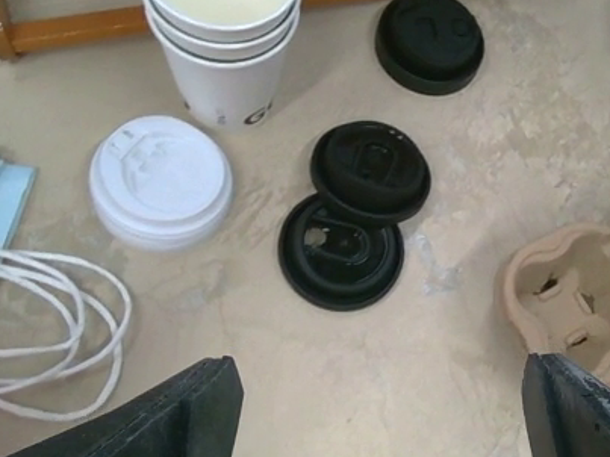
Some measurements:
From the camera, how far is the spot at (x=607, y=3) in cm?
57.2 centimetres
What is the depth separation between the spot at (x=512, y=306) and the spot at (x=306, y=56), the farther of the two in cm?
12.2 centimetres
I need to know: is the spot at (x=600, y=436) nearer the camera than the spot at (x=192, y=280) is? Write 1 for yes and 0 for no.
1
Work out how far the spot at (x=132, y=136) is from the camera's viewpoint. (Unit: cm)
45.3 centimetres
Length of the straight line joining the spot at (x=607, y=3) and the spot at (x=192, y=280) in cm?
44.5 centimetres
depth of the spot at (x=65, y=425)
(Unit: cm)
41.7 centimetres
